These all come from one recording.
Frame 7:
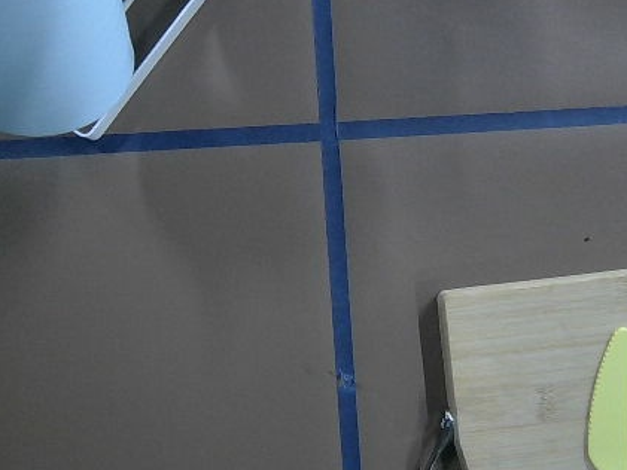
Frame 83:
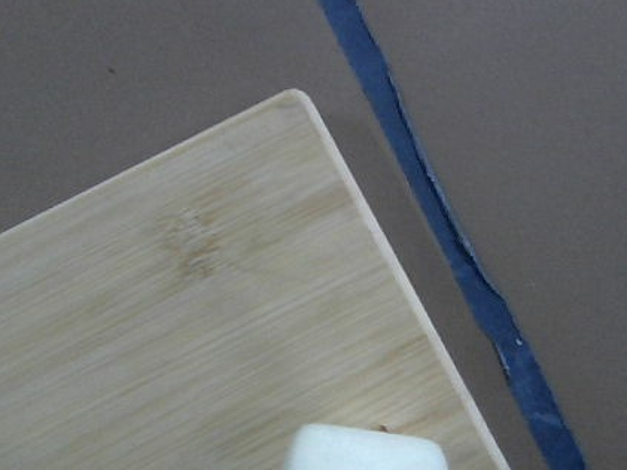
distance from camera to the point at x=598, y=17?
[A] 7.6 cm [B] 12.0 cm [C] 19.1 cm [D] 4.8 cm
C
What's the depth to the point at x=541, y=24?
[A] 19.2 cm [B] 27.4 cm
A
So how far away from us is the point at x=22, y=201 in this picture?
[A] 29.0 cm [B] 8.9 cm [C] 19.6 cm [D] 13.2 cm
C
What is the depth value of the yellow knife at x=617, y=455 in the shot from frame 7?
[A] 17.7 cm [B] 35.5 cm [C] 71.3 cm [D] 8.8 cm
B
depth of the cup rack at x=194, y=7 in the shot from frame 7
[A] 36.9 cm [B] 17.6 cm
A
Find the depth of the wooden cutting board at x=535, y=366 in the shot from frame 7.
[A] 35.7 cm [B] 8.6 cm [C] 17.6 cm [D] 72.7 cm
A
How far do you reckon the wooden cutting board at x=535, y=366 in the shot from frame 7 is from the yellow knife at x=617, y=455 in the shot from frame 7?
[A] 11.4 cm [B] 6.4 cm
B
